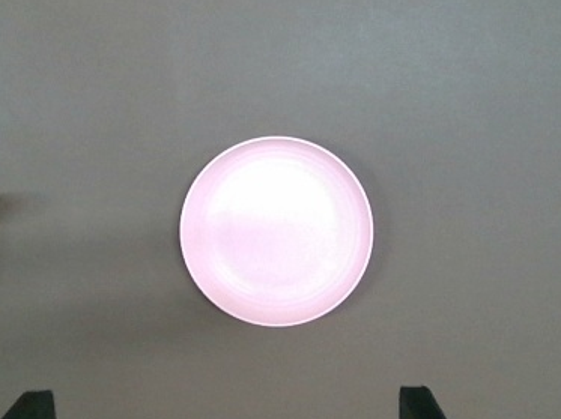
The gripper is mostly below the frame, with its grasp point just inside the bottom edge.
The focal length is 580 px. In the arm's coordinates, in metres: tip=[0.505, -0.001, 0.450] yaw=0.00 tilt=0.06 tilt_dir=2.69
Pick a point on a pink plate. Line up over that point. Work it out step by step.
Pink plate: at (274, 223)
Spot straight below the gripper: (275, 207)
Gap right in the picture ≈ -0.002 m
Gap up in the picture ≈ -0.017 m
Picture right, in the arm's axes = (cos(yaw), sin(yaw)) = (cos(0.00), sin(0.00)) = (1.000, 0.000)
Picture up, in the arm's axes = (-sin(yaw), cos(yaw)) = (0.000, 1.000)
Move = gap right * picture right + gap up * picture up = -0.002 * (1.000, 0.000) + (-0.017) * (0.000, 1.000) = (-0.002, -0.017) m
Target = tip + move = (0.505, -0.001) + (-0.002, -0.017) = (0.503, -0.018) m
Distance to move = sqrt((-0.002)^2 + (-0.017)^2) = 0.017 m
Lined up before moving (within 0.02 m)? 0.017 < 0.02, so yes
